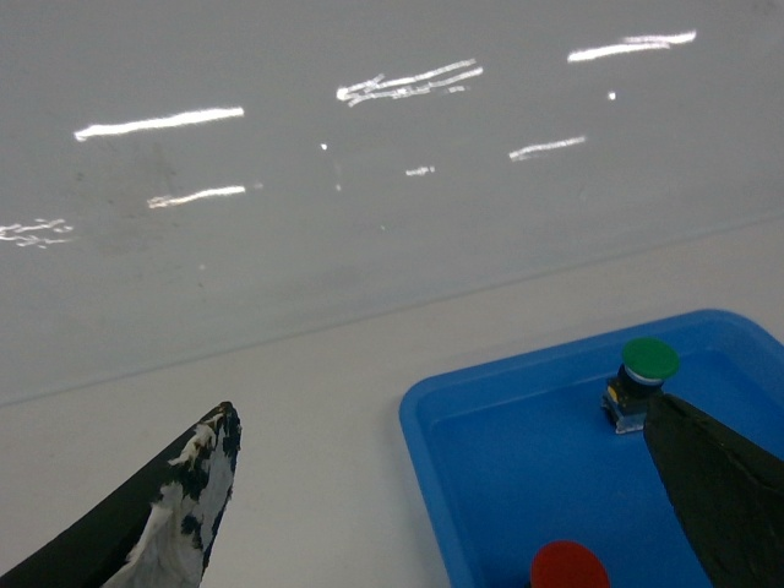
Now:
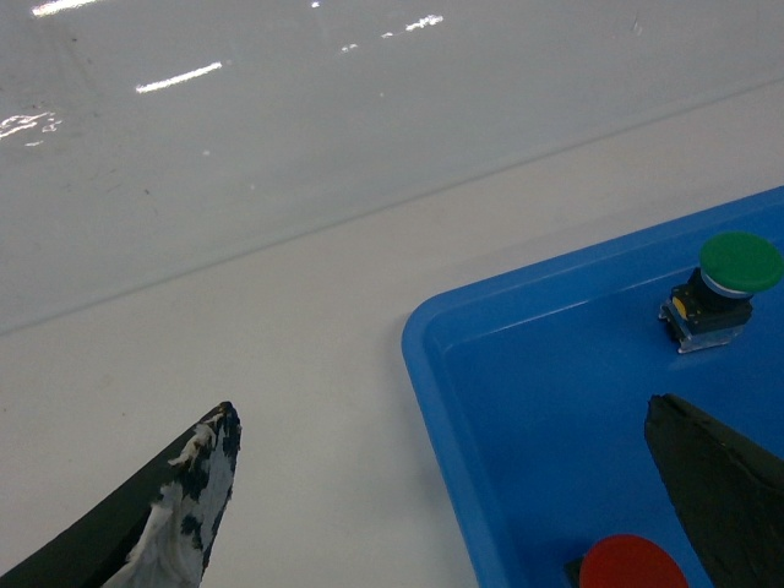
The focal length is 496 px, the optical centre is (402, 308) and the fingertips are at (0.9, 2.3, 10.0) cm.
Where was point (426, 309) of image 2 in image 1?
[420, 388]
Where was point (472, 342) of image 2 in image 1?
[454, 417]
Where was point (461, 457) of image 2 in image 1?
[445, 499]
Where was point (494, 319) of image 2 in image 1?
[473, 400]
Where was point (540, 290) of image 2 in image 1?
[510, 379]
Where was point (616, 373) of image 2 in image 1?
[568, 446]
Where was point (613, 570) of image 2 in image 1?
[555, 566]
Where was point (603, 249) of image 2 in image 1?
[559, 350]
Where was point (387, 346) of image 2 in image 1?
[385, 418]
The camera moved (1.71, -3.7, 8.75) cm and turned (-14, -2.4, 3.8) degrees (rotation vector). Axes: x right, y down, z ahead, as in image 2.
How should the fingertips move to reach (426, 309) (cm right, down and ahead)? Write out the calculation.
In image 1: (420, 388)
Lens distortion: small
Without the rotation = (420, 388) rotated by (14, 2.4, -3.8) degrees = (442, 264)
Shift in y = 264 - 309 = -45 px
Pixels from centre = 264 - 308 = -44 px
Depth = (focal length * move down - pixels from centre * move ahead) / shift = (496 * (-3.7) - (-44) * 8.75) / (-45) = (-1835.2 - (-385)) / (-45) = -1450.2 / (-45) = 32.2 cm
Right of the camera = (x - centre x) * depth / focal length = (426 - 402) * 32.2 / 496 = 1.6 cm
Down from the camera = (y - centre y) * depth / focal length = (309 - 308) * 32.2 / 496 = 0.1 cm
Offset = (right, down, depth) - fingertips = (1.6, 0.1, 32.2) - (0.9, 2.3, 10.0) = (0.7, -2.2, 22.2) cm
Is that point where the fingertips would close? no
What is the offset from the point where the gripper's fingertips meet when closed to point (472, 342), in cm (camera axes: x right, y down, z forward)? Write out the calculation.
In image 1: (454, 417)
Lens distortion: small
Without the rotation = (454, 417) rotated by (14, 2.4, -3.8) degrees = (477, 290)
Shift in y = 290 - 342 = -52 px
Pixels from centre = 290 - 308 = -18 px
Depth = (focal length * move down - pixels from centre * move ahead) / shift = (496 * (-3.7) - (-18) * 8.75) / (-52) = (-1835.2 - (-157.5)) / (-52) = -1677.7 / (-52) = 32.3 cm
Right of the camera = (x - centre x) * depth / focal length = (472 - 402) * 32.3 / 496 = 4.6 cm
Down from the camera = (y - centre y) * depth / focal length = (342 - 308) * 32.3 / 496 = 2.2 cm
Offset = (right, down, depth) - fingertips = (4.6, 2.2, 32.3) - (0.9, 2.3, 10.0) = (3.7, -0.1, 22.3) cm
Is that point where the fingertips would close? no
